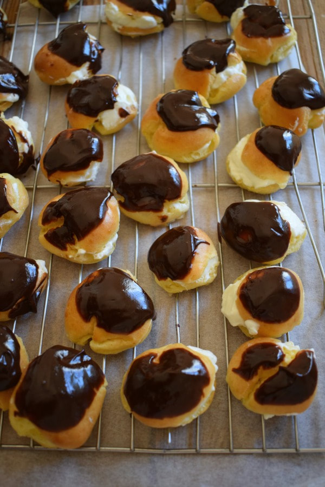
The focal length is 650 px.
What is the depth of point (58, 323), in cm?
37.8
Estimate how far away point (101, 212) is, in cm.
37.7
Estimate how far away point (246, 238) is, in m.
0.373
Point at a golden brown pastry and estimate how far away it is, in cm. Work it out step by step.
Position in the image: (58, 398)
Edges: (34, 439), (84, 351)
Size in the image = √((84 - 34)² + (439 - 351)²) = 101 px
True size ≈ 5.2 cm
Distance from the camera = focal length × true size / size in the image = 650 × 5.2 / 101 = 33.5 cm
